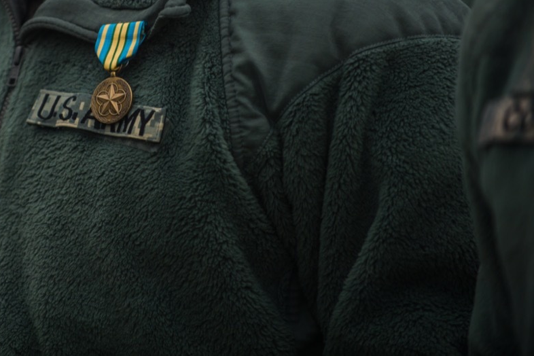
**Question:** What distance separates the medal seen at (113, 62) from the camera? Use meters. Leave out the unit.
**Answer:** 1.155

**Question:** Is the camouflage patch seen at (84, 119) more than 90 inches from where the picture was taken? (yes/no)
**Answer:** no

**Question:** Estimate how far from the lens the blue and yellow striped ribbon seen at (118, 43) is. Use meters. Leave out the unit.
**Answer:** 1.157

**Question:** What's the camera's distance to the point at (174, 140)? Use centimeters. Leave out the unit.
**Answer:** 113.2

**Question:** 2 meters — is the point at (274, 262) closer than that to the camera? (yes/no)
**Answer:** yes

